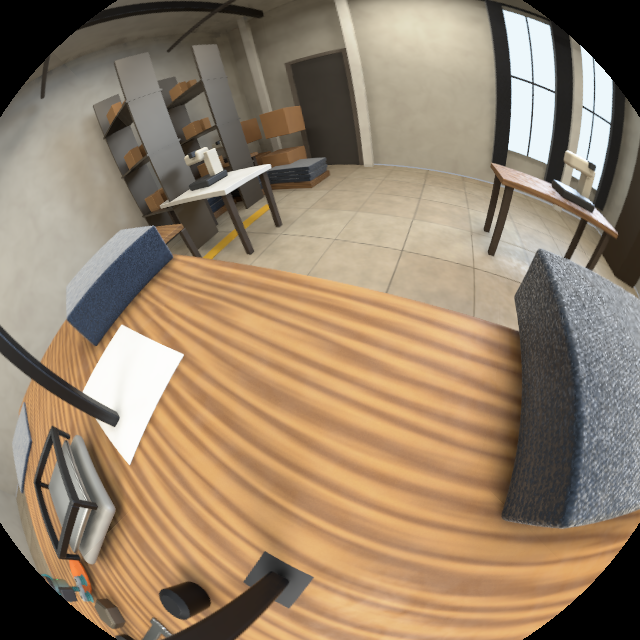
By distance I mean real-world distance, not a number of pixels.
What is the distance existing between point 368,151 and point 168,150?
121.84 inches

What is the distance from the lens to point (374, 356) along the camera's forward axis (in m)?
0.334

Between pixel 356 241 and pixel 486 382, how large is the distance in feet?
5.827

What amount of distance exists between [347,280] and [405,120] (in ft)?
11.136

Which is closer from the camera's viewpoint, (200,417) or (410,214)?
(200,417)

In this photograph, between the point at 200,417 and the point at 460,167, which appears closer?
the point at 200,417

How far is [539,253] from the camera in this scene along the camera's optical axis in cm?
24.1

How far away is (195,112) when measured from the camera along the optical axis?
2395 millimetres

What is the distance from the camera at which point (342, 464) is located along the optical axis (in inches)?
9.69

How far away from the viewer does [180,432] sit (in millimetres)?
299

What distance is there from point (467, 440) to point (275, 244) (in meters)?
2.128

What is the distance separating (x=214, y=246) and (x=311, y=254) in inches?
50.21

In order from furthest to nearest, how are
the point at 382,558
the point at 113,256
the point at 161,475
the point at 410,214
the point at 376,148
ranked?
the point at 376,148 > the point at 410,214 > the point at 113,256 > the point at 161,475 > the point at 382,558

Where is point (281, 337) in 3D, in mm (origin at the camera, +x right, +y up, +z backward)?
(-66, -30, -386)

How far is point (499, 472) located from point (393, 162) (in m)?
4.495

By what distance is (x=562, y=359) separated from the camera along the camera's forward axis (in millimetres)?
155

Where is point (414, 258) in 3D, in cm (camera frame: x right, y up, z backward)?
(73.0, 47.5, -161.8)

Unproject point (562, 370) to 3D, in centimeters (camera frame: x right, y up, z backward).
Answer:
(27.9, -5.8, -15.0)

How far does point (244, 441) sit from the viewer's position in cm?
28.2

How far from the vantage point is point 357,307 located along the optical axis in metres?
0.398

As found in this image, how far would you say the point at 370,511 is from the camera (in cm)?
20.1

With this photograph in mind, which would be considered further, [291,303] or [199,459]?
[291,303]

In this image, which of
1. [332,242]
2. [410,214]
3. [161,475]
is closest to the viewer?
[161,475]
